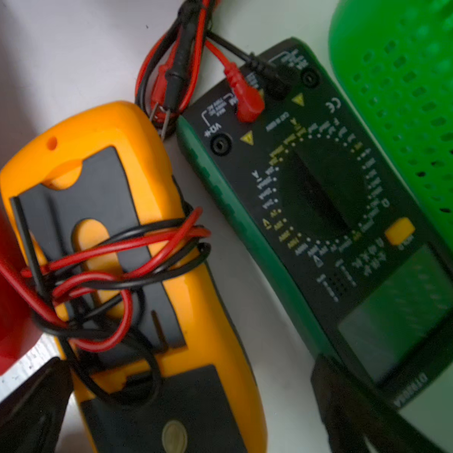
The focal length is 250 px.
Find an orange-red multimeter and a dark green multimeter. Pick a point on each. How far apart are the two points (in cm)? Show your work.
Orange-red multimeter: at (86, 184), depth ~ 8.9 cm
Dark green multimeter: at (383, 302), depth ~ 11.7 cm
Gap across the image ~ 13.4 cm
Depth gap = 11.7 - 8.9 = 2.8 cm
Straight-line distance = sqrt(gap across the image**2 + depth gap**2) = sqrt(13.4**2 + 2.8**2) = 13.7 cm
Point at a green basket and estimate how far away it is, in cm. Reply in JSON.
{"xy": [443, 67], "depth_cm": 9.6}
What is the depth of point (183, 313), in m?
0.086
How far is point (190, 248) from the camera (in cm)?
8.6
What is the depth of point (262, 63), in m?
0.113
